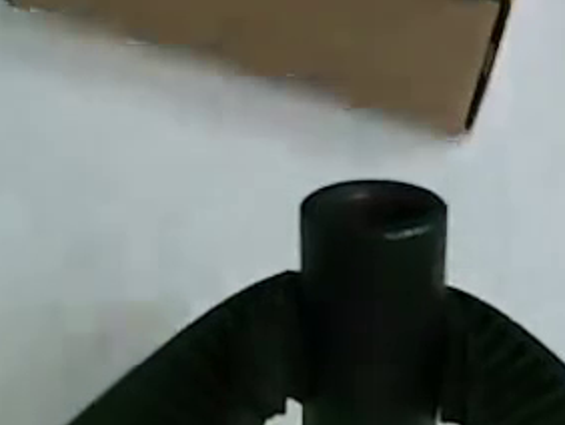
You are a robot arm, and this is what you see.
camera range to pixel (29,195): 9.8 inches
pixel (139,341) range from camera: 8.9 inches
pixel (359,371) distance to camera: 4.7 inches
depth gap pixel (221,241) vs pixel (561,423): 5.8 inches
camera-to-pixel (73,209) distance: 9.7 inches
